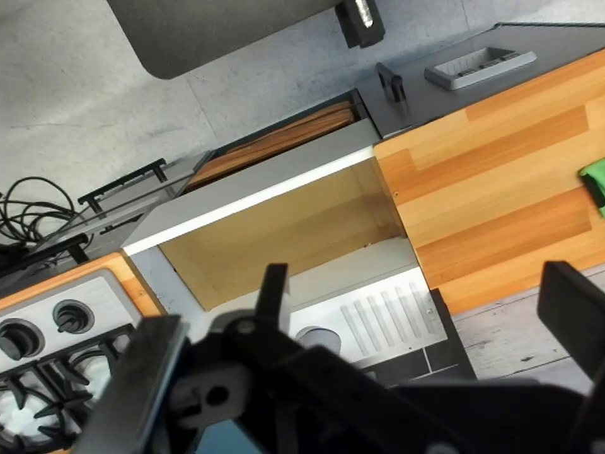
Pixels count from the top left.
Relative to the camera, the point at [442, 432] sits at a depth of 0.069 metres.
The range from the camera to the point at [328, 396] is 0.081 metres.
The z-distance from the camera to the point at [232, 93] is 1.043 metres.
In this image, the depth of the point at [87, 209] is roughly 1.033 metres.
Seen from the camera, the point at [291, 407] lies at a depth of 0.095 metres.
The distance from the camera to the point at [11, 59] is 1.045 metres.
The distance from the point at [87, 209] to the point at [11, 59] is 0.360 metres.
